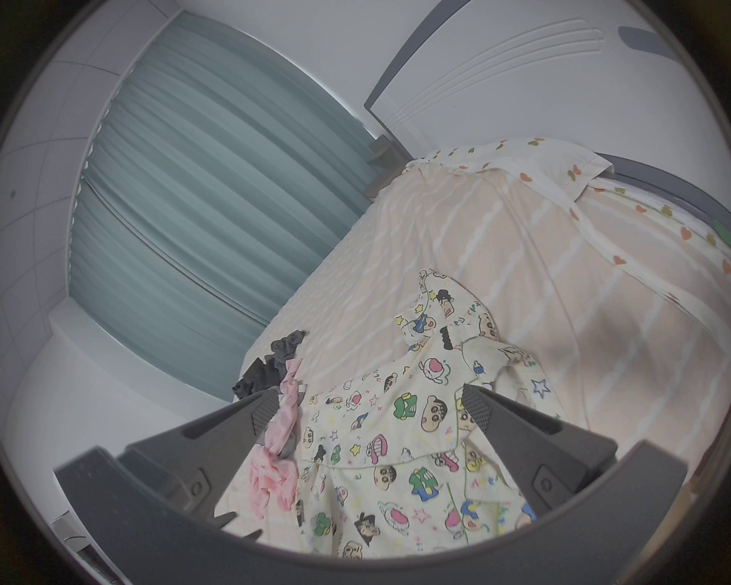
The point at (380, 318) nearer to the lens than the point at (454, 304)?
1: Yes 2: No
2: No
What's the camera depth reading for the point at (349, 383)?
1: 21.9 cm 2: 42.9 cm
2: 42.9 cm
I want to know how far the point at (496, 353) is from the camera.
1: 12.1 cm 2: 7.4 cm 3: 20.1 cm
3: 20.1 cm
